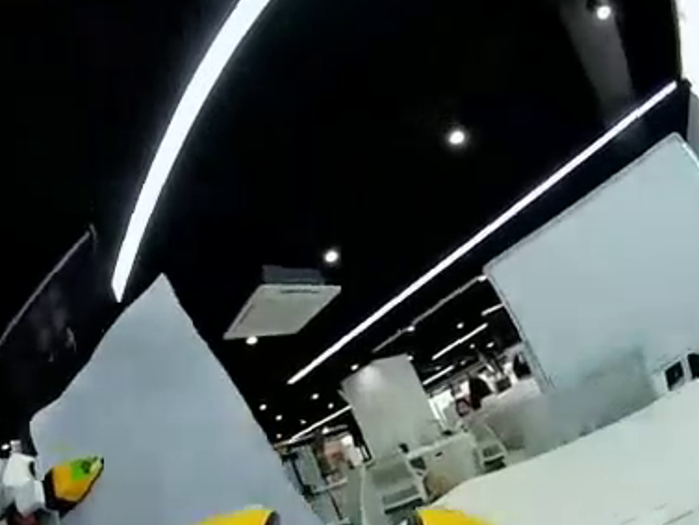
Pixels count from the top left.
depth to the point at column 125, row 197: 2.30 metres
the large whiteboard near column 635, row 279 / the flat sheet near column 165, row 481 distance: 1.26 metres
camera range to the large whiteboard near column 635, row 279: 0.97 metres
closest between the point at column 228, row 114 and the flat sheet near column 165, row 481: the flat sheet near column 165, row 481
